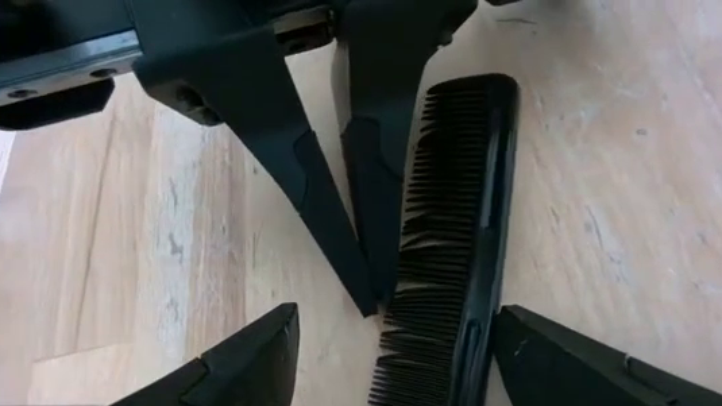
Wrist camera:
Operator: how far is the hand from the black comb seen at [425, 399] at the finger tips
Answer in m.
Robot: 0.021 m.
